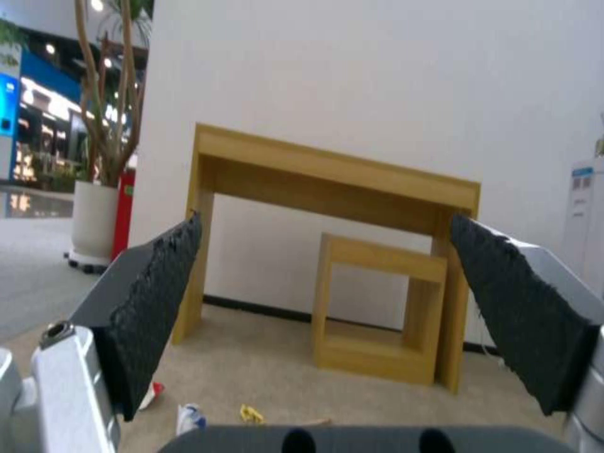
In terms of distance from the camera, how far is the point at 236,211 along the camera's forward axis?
1.95 metres

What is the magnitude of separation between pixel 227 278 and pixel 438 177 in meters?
1.30

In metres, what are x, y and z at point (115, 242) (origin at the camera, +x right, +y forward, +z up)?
(-1.244, 2.032, -0.074)

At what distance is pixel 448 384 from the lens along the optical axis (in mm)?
1418

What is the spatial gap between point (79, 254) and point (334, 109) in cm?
185.7

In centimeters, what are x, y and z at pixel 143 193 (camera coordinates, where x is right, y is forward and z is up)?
(-98.8, 190.5, 16.1)

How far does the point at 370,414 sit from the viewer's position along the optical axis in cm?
111.8

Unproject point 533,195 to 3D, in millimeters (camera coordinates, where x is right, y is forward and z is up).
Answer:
(1591, 2064, 167)

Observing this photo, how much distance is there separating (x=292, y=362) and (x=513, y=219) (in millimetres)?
1703

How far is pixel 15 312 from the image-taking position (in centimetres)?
135.7

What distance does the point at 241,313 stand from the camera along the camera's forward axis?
1919mm

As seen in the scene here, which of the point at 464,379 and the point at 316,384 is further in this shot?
the point at 464,379

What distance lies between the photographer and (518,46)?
203.5 centimetres

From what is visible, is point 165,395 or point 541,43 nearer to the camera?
point 165,395

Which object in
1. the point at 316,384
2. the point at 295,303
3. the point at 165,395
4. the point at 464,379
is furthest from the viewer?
the point at 295,303

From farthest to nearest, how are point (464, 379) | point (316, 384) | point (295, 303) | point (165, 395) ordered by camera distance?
point (295, 303) > point (464, 379) > point (316, 384) > point (165, 395)

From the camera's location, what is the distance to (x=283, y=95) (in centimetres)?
194.0

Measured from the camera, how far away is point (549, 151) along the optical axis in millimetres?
2065

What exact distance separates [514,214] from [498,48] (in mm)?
849

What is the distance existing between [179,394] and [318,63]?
1612 mm

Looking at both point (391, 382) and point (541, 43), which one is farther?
point (541, 43)

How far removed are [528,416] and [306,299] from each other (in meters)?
1.20

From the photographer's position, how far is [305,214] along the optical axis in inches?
77.80
